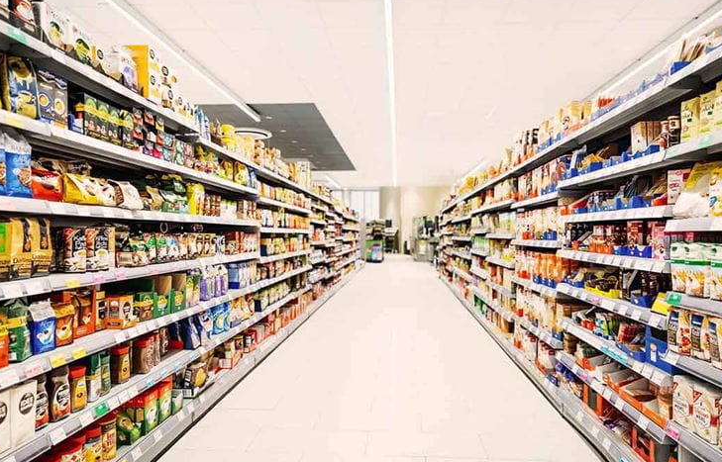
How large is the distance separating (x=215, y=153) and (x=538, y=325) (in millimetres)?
3196

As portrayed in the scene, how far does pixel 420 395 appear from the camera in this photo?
3459 millimetres

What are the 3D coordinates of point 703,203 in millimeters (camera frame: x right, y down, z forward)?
(1446, -117, 1760)

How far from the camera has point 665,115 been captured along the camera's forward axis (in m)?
2.46

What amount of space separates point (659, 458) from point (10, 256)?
9.83 feet

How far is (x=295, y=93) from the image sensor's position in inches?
312

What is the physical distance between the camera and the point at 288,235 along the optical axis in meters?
6.25

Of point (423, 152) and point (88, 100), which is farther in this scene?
point (423, 152)

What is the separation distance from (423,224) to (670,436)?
19.2 meters

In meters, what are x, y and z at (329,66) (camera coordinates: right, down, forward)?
(-0.50, -2.59, 6.63)

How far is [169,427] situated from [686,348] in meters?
2.79

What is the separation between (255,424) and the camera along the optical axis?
292 centimetres

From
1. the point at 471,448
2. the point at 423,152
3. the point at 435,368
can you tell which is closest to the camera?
the point at 471,448

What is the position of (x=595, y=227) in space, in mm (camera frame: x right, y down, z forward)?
(1565, -26, 2788)

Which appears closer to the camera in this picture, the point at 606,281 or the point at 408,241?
the point at 606,281

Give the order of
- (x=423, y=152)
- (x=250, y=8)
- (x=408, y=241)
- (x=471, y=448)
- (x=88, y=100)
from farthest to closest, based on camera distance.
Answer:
(x=408, y=241)
(x=423, y=152)
(x=250, y=8)
(x=471, y=448)
(x=88, y=100)

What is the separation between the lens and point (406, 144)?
12.6m

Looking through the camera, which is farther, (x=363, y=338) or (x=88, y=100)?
(x=363, y=338)

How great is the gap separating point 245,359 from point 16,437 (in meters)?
2.33

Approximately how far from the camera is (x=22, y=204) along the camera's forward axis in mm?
1633

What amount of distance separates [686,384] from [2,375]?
2770 millimetres

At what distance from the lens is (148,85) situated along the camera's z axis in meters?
2.53

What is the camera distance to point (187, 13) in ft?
16.6
